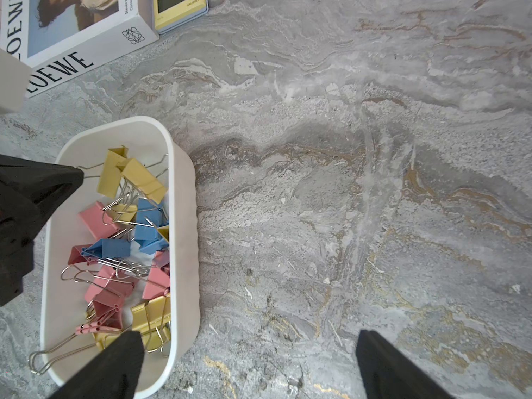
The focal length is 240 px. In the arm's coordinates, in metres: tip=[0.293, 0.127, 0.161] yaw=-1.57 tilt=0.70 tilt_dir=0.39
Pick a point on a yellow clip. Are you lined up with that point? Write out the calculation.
Yellow clip: at (135, 172)
Where the gripper would land, going straight down: (299, 289)
Offset right in the picture ~ -0.173 m
Offset up in the picture ~ 0.117 m
Picture right, in the arm's axes = (cos(yaw), sin(yaw)) = (cos(-1.57), sin(-1.57)) = (0.001, -1.000)
Picture up, in the arm's axes = (-sin(yaw), cos(yaw)) = (1.000, 0.001)
Move = offset right * picture right + offset up * picture up = -0.173 * (0.001, -1.000) + 0.117 * (1.000, 0.001) = (0.117, 0.173) m
New position = tip + move = (0.293, 0.127) + (0.117, 0.173) = (0.410, 0.300) m
Distance to move = sqrt(0.117**2 + 0.173**2) = 0.209 m
Lined up (within 0.02 m)? 0.209 >= 0.02, so no
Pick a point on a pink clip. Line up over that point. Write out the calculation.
Pink clip: at (94, 217)
Where the gripper would land, going straight down: (299, 289)
Offset right in the picture ~ -0.239 m
Offset up in the picture ~ 0.072 m
Picture right, in the arm's axes = (cos(yaw), sin(yaw)) = (cos(-1.57), sin(-1.57)) = (0.001, -1.000)
Picture up, in the arm's axes = (-sin(yaw), cos(yaw)) = (1.000, 0.001)
Move = offset right * picture right + offset up * picture up = -0.239 * (0.001, -1.000) + 0.072 * (1.000, 0.001) = (0.072, 0.239) m
New position = tip + move = (0.293, 0.127) + (0.072, 0.239) = (0.365, 0.366) m
Distance to move = sqrt(0.072**2 + 0.239**2) = 0.250 m
Lined up before moving (within 0.02 m)? 0.250 >= 0.02, so no
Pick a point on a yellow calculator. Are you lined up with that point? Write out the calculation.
Yellow calculator: at (177, 16)
Where the gripper would land, going straight down: (299, 289)
Offset right in the picture ~ -0.148 m
Offset up in the picture ~ 0.325 m
Picture right, in the arm's axes = (cos(yaw), sin(yaw)) = (cos(-1.57), sin(-1.57)) = (0.001, -1.000)
Picture up, in the arm's axes = (-sin(yaw), cos(yaw)) = (1.000, 0.001)
Move = offset right * picture right + offset up * picture up = -0.148 * (0.001, -1.000) + 0.325 * (1.000, 0.001) = (0.325, 0.148) m
New position = tip + move = (0.293, 0.127) + (0.325, 0.148) = (0.618, 0.275) m
Distance to move = sqrt(0.325**2 + 0.148**2) = 0.357 m
Lined up (within 0.02 m)? 0.357 >= 0.02, so no
